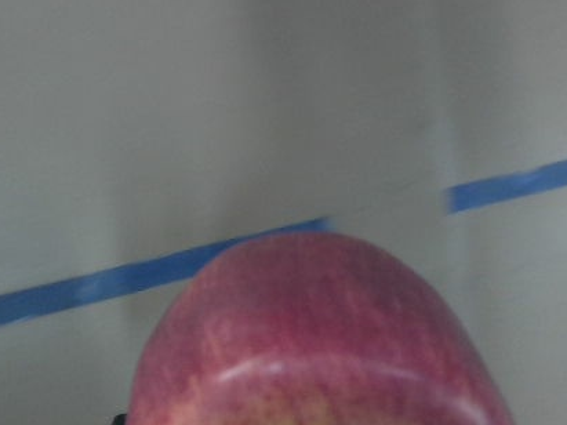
The estimated depth of pixel (329, 14) from the camera is 9.1 in.
The distance from the camera to pixel (505, 10) is 9.8 in.
Relative to the camera, pixel (489, 249) sits at a depth of 10.0 in.
The depth offset of pixel (98, 184) relative to pixel (435, 335) is 3.7 in.
The depth of pixel (127, 286) is 8.5 in.
The distance between the lens and pixel (116, 388) is 8.6 in.
